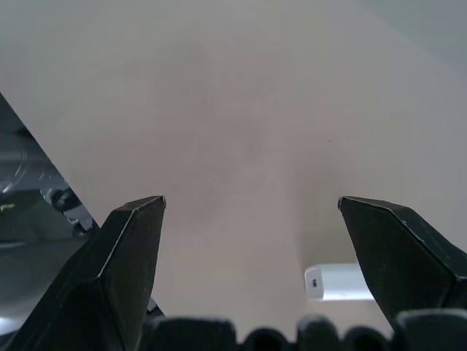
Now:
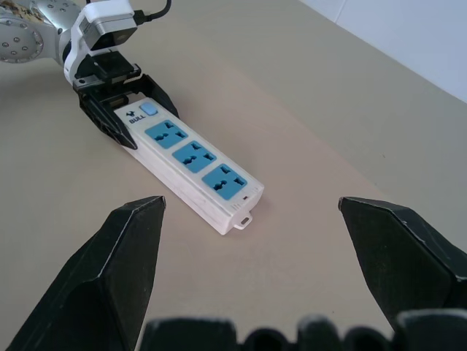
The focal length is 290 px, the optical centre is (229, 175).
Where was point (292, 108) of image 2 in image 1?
out of view
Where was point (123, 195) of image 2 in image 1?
[139, 36]
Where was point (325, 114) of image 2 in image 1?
out of view
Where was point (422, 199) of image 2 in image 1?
[442, 13]
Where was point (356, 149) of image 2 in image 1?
out of view
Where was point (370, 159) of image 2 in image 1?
out of view
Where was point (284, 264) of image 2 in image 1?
[295, 80]
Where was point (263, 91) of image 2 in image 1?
out of view
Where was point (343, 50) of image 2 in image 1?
out of view
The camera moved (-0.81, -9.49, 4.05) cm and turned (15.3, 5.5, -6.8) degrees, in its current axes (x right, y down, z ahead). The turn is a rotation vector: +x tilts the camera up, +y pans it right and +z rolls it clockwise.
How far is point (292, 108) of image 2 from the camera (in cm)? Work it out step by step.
In image 1: out of view, so can't triangulate
Depth ≈ 42.5 cm
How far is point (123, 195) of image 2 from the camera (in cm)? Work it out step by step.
In image 1: (139, 36)
Lens distortion: small
Without the rotation = (139, 36) rotated by (-15.3, -5.5, 6.8) degrees = (129, 109)
Parallax in y = 109 - 195 = -86 px
Pixels from centre = 109 - 175 = -66 px
Depth = (focal length * move down - pixels from centre * move ahead) / parallax = (290 * (-9.49) - (-66) * 4.05) / (-86) = (-2752.1 - (-267.3)) / (-86) = -2484.8 / (-86) = 28.9 cm
